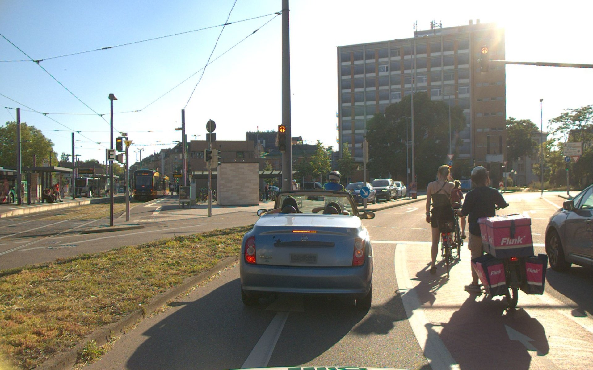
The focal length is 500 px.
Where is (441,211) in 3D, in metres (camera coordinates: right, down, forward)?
(2.41, 0.49, 8.59)

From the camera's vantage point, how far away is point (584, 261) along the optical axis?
26.3 ft

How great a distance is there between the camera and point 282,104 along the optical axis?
54.0 ft

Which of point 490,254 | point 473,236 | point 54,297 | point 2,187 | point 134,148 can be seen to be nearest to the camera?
point 54,297

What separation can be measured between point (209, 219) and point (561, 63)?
1520 cm

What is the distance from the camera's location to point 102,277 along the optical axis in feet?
24.0

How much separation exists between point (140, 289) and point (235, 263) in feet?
9.78

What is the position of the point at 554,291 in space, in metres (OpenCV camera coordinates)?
(3.72, 1.53, 7.32)

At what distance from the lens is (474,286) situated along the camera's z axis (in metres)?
7.26

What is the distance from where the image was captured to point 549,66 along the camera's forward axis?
17.1m

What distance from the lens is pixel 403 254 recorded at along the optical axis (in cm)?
1075

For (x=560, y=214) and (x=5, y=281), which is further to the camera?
(x=560, y=214)

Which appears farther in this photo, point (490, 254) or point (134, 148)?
point (134, 148)

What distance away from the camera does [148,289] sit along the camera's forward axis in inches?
259

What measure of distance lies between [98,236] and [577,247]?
13062mm

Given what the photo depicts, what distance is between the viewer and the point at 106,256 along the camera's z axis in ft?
31.1

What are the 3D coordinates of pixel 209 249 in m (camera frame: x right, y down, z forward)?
(-1.91, 1.35, 10.44)

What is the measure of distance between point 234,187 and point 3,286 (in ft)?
91.2

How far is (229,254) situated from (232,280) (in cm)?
190

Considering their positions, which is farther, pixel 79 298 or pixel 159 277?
pixel 159 277

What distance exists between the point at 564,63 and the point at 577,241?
1080 centimetres

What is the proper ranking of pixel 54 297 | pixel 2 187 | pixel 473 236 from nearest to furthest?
pixel 54 297 < pixel 473 236 < pixel 2 187

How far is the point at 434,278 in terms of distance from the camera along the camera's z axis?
822 centimetres
